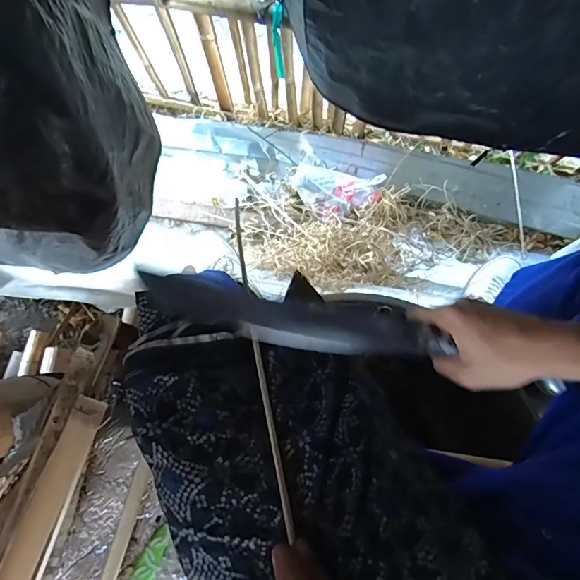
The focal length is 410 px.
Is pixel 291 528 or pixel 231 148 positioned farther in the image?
pixel 231 148

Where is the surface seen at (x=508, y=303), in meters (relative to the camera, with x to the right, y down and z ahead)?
(0.367, 0.022, 0.681)

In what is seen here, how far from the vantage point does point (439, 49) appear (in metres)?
0.482

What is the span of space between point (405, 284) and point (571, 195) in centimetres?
45.0

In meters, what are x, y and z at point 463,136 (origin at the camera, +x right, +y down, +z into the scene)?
(0.261, -0.231, 0.610)

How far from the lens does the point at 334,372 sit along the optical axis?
0.385 metres

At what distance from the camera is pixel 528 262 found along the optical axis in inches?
41.72

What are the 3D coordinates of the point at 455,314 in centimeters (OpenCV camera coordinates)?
(14.4, 2.1, 35.4)

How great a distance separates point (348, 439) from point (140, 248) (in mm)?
887

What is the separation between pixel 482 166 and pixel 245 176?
612 mm

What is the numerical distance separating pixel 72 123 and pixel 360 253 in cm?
68.2

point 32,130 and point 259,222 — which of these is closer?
point 32,130

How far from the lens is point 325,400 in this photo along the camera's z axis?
1.189 ft

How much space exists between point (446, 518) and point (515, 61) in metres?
0.513

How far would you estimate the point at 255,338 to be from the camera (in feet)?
1.251

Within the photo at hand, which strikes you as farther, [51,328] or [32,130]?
[51,328]

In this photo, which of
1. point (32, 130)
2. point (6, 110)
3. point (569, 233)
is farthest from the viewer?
point (569, 233)

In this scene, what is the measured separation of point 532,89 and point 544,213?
60.7cm

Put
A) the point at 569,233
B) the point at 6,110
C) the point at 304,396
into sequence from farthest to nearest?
the point at 569,233, the point at 6,110, the point at 304,396

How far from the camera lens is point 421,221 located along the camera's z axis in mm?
1082

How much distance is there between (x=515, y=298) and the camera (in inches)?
26.25

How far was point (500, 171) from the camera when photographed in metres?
1.014

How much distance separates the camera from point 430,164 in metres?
1.040
